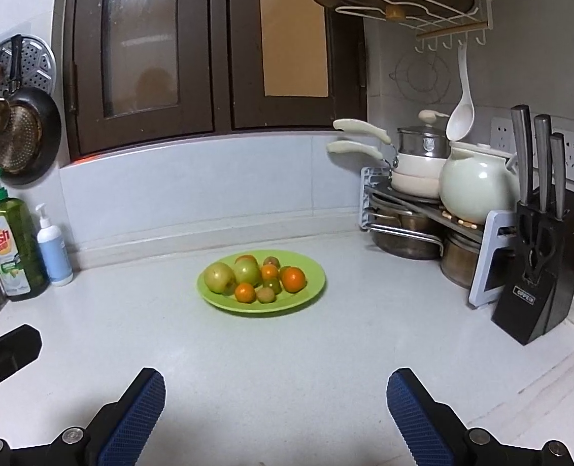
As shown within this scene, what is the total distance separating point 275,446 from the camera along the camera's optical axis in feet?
0.79

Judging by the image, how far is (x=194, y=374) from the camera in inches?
13.25

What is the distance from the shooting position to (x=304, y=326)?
16.92 inches

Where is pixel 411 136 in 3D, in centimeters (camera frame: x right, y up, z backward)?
(26.1, 21.1, -60.5)

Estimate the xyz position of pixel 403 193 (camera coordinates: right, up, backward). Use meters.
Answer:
(0.248, 0.090, -0.634)

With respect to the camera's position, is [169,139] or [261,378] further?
[169,139]

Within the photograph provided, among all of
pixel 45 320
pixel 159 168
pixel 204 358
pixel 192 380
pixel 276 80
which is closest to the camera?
pixel 192 380

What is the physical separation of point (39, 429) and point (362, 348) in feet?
1.40

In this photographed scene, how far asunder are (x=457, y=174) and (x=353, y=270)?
268mm

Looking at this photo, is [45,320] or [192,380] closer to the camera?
[192,380]

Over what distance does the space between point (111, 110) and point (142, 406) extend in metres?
0.76

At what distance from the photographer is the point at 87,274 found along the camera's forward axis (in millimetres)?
606

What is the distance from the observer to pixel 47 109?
19.00 inches

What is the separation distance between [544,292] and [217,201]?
65.8 centimetres

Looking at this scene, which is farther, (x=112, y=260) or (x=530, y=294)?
(x=112, y=260)

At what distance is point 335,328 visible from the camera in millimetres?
423

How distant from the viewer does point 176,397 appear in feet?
0.98

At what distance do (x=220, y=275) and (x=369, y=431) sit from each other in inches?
12.71

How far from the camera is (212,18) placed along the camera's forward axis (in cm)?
61.1

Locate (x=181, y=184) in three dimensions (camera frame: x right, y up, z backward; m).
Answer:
(-0.231, 0.113, -0.663)

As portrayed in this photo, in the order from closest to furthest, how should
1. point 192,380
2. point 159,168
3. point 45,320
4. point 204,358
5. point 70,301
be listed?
point 192,380
point 204,358
point 45,320
point 70,301
point 159,168

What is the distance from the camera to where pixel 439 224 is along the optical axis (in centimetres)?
60.0

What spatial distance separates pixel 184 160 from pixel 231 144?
108 millimetres
